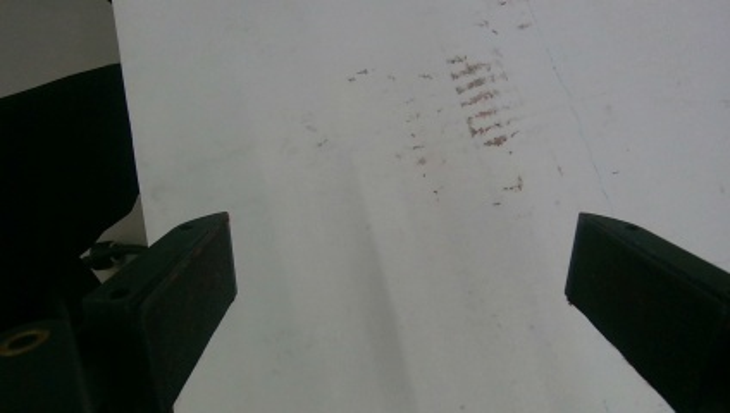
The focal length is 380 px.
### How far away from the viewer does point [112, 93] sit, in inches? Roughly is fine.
~15 inches

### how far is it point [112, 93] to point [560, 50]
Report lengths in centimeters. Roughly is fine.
~43 centimeters

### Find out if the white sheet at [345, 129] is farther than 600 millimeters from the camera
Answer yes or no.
no

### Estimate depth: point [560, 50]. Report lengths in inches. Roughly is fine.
~11 inches

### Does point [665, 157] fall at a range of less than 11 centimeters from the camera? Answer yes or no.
no

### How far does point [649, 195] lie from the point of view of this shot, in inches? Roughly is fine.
~10 inches

